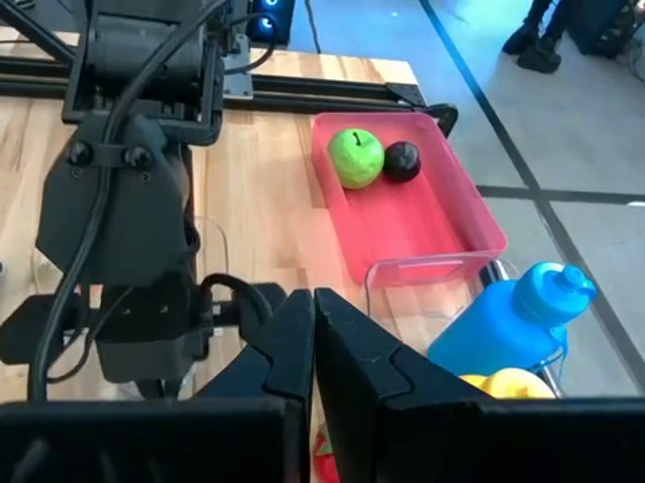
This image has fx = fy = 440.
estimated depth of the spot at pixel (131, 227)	7.2 in
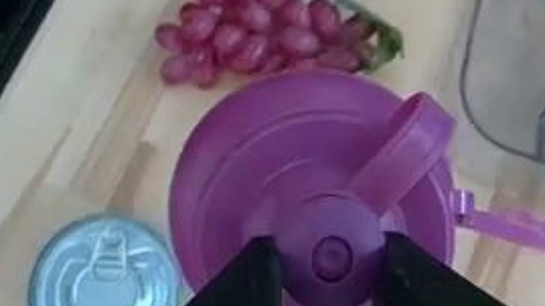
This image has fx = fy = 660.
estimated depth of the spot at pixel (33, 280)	14.2 in
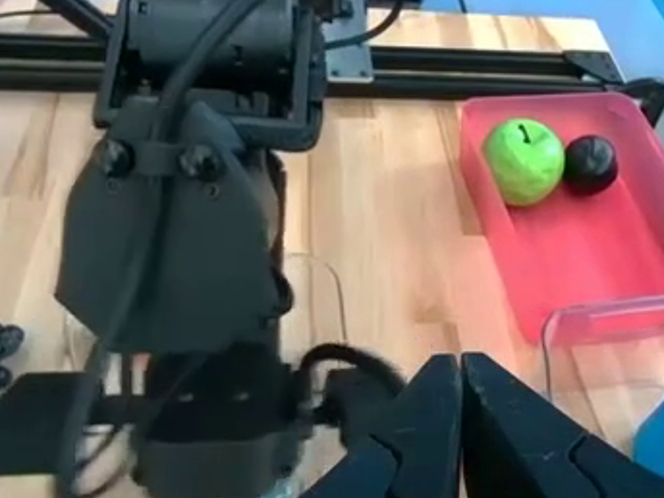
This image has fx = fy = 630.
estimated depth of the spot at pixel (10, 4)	30.9 in
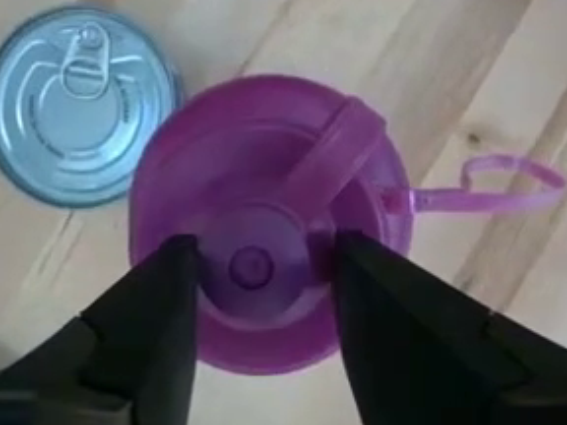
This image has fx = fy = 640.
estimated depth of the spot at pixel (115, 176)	10.3 in
